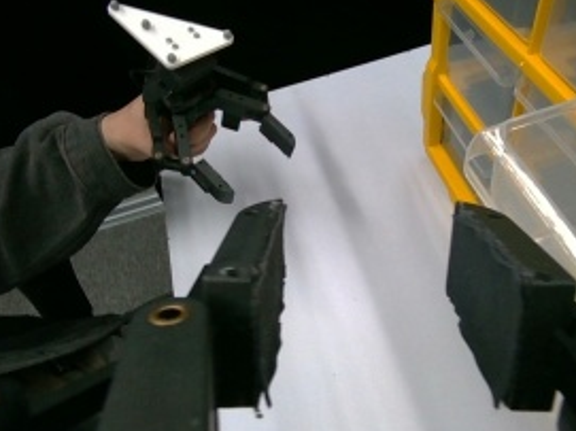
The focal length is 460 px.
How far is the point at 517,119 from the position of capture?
144mm

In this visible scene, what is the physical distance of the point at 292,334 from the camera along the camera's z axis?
434 millimetres

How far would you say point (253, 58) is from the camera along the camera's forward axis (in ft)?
3.430

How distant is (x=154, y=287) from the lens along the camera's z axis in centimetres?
126.2

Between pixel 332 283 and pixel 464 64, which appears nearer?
pixel 464 64

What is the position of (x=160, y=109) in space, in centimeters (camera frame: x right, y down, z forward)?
(-10.7, -9.0, 39.6)

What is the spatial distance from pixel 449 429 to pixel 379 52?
0.942 m

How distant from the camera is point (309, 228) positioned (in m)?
0.505

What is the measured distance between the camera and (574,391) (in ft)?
0.216

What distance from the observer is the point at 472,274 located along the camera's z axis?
8.7cm

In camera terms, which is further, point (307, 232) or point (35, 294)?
point (35, 294)

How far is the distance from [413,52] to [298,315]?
43.5 centimetres

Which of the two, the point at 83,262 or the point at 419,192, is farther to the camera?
the point at 83,262

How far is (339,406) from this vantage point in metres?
0.386

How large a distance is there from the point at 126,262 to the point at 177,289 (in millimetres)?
921

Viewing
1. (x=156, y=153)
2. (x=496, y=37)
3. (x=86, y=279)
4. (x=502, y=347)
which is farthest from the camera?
(x=86, y=279)

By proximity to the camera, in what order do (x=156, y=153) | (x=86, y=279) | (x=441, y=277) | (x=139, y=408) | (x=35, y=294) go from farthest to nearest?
(x=86, y=279), (x=35, y=294), (x=441, y=277), (x=156, y=153), (x=139, y=408)

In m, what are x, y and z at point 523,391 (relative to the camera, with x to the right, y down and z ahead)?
(0.038, 0.029, 0.073)

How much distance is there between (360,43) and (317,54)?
4.16 inches

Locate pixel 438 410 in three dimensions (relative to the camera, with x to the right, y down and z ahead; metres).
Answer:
(0.122, 0.157, 0.367)

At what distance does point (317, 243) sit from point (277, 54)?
68.2 centimetres

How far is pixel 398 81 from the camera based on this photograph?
627 mm

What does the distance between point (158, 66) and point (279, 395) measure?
295mm
